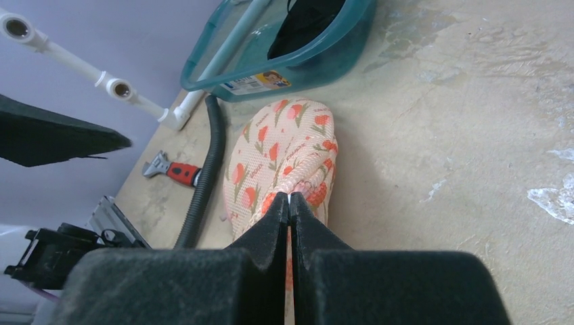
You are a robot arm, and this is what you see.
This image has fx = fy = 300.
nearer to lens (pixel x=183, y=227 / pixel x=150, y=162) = pixel x=183, y=227
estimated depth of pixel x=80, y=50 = 63.0 centimetres
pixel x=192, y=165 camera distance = 51.3 centimetres
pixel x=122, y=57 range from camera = 68.4 centimetres
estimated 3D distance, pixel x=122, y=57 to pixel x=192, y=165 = 38.1 centimetres
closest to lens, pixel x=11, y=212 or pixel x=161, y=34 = pixel x=11, y=212
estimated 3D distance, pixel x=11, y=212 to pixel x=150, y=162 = 29.7 centimetres
